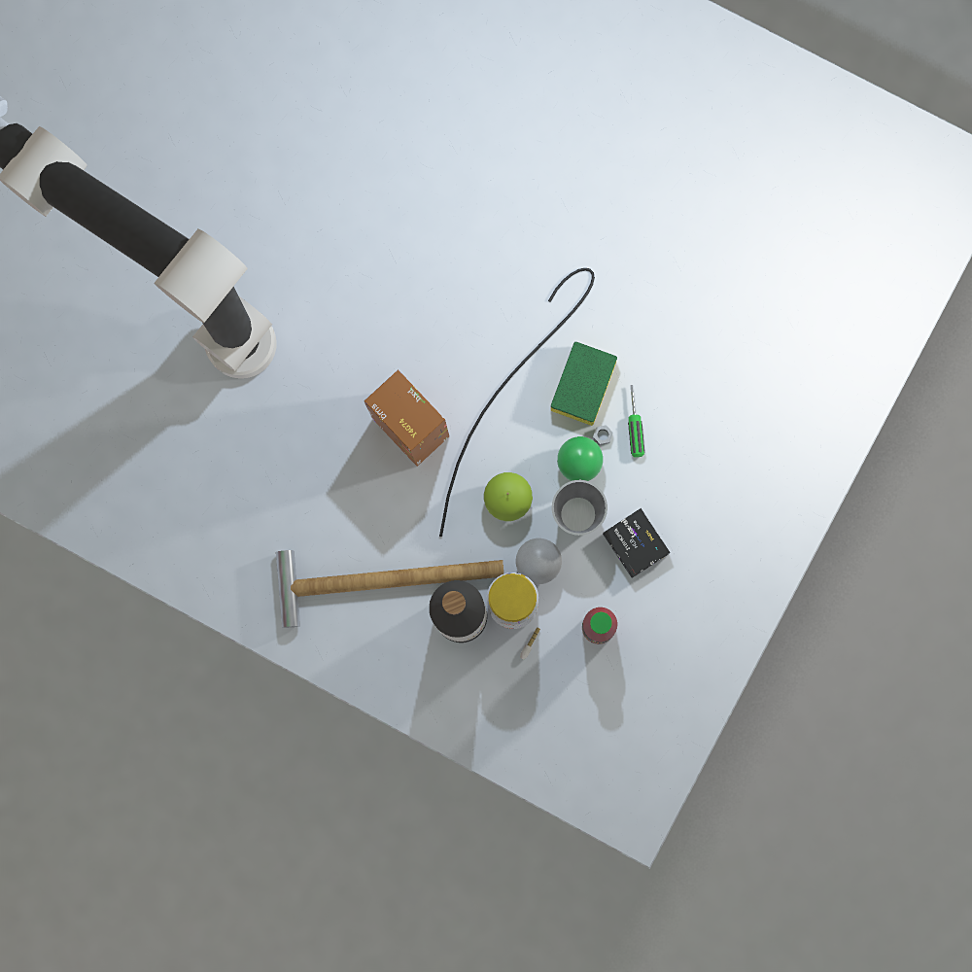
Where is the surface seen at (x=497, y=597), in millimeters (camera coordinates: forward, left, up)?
(2958, -16, -155)

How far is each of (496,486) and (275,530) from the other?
0.333 m

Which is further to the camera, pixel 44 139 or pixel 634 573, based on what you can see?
pixel 634 573

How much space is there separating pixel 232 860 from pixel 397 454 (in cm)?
110.3

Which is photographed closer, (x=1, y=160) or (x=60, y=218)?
(x=1, y=160)

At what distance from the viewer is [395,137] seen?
3.178m

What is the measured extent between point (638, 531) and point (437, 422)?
34.5 centimetres

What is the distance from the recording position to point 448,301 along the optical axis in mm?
3145

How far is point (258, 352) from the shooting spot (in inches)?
122.31

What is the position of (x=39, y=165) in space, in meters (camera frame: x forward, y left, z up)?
(2.714, 0.569, 0.408)

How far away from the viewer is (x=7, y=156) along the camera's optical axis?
107.92 inches

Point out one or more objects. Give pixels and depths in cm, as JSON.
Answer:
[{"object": "screwdriver", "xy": [636, 431], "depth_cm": 309.7}, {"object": "ball", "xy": [538, 560], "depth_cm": 302.9}]

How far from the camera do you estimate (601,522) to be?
3.007 m

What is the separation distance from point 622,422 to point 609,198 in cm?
33.6

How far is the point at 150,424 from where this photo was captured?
313.2 centimetres

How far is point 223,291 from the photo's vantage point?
2.596m

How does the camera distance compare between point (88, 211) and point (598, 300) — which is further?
point (598, 300)

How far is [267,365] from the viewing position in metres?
3.133
